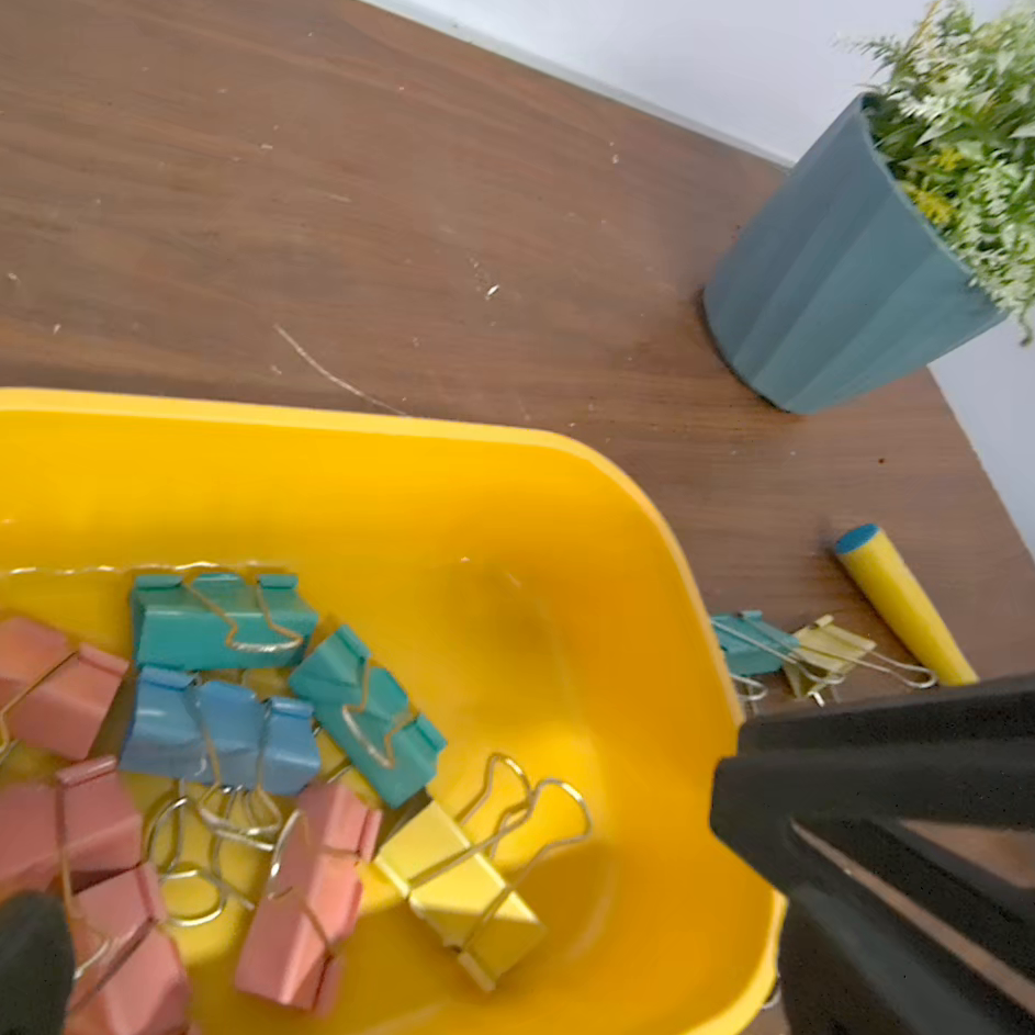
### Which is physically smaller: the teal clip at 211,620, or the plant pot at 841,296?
the teal clip

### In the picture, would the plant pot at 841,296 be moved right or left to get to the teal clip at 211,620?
left

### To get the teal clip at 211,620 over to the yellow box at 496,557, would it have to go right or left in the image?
right

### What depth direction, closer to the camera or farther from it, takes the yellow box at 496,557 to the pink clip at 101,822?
closer

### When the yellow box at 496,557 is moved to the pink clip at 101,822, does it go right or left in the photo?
left

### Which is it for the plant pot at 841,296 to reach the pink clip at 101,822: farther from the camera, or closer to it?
closer

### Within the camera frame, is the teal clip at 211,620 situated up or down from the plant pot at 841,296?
down

